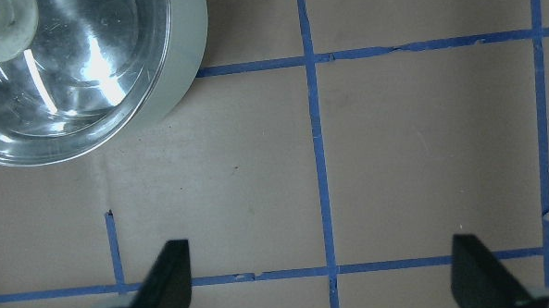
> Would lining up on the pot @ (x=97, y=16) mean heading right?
No
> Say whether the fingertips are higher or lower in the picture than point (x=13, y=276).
Higher
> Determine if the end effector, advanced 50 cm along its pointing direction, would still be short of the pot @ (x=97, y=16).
No
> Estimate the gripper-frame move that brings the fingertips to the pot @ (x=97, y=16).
19.6 cm to the left, 10.1 cm up, 27.0 cm forward
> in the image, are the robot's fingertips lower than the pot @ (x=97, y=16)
Yes
